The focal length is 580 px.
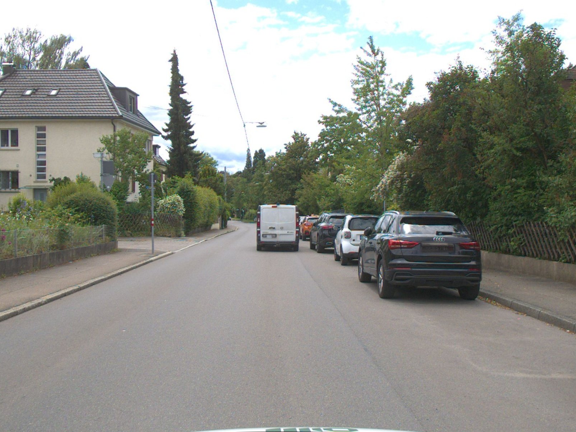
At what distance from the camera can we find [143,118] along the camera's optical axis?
1774 inches

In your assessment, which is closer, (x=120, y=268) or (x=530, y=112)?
(x=530, y=112)

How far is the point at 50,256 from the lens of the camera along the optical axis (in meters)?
15.5

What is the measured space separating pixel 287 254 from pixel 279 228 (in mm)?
2420

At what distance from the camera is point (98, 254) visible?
19833 millimetres

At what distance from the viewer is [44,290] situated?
10.9 meters

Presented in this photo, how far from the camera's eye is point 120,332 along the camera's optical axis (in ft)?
24.2

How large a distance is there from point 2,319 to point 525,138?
37.4ft

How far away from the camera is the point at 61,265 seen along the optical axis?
15.9m

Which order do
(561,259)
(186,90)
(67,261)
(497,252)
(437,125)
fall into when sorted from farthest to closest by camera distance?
(186,90)
(437,125)
(67,261)
(497,252)
(561,259)

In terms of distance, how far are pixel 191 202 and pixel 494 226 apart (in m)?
29.4

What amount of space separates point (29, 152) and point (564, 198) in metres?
35.6

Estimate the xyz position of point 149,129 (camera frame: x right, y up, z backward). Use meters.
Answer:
(-10.58, 6.32, -44.18)

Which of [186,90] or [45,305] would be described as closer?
[45,305]

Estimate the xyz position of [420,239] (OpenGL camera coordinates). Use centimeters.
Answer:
(233, -39, -1022)

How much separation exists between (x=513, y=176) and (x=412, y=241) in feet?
18.3

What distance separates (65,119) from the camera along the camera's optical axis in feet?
125

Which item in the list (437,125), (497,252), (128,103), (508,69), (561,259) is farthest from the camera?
(128,103)

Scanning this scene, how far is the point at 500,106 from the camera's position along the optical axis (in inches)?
524

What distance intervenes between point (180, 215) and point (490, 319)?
3145cm

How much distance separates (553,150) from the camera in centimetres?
1442

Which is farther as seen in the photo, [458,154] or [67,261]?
[67,261]

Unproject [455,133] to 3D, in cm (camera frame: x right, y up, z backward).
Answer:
(444, 209, -1549)
